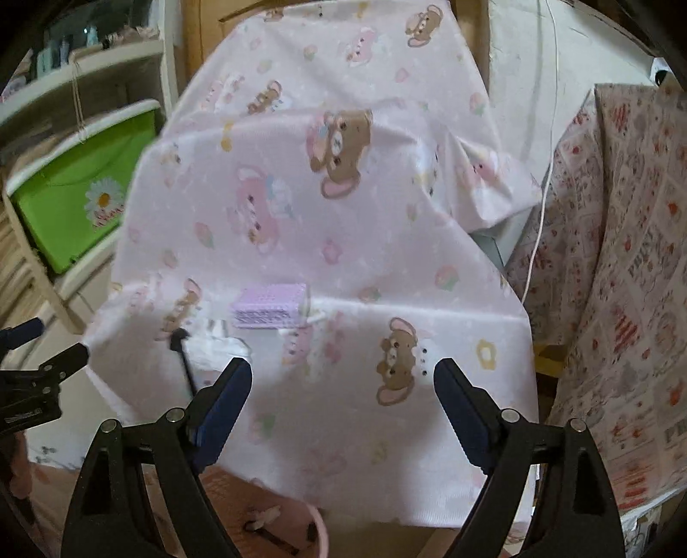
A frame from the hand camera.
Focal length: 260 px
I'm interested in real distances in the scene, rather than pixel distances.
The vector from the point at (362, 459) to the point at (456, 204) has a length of 27.4 cm.
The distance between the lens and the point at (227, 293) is 30.4 cm.
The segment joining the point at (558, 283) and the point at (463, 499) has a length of 31.9 cm.
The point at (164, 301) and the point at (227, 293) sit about 10.4 cm from each other.
